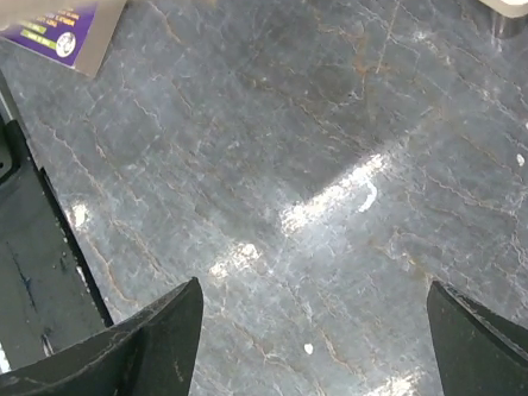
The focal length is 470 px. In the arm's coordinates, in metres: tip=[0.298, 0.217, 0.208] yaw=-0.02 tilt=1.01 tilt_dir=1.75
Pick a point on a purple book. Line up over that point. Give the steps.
Purple book: pixel (74, 38)
Where the gripper would land: (397, 288)
Offset right in the image: about -0.282 m
Offset up in the image: about 0.223 m
Image right, in the arm's axes = (cos(yaw), sin(yaw)) = (cos(-0.02), sin(-0.02)) = (1.000, -0.020)
Image up, in the arm's axes = (-sin(yaw), cos(yaw)) = (0.020, 1.000)
Move = offset right * image right + offset up * image up = -0.282 * (1.000, -0.020) + 0.223 * (0.020, 1.000) = (-0.278, 0.229) m
Goal = tip + move = (0.298, 0.217) + (-0.278, 0.229) = (0.020, 0.446) m
Length of the move = sqrt((-0.278)^2 + 0.229^2) = 0.360 m
Lined up before moving (within 0.02 m)? 0.360 >= 0.02, so no
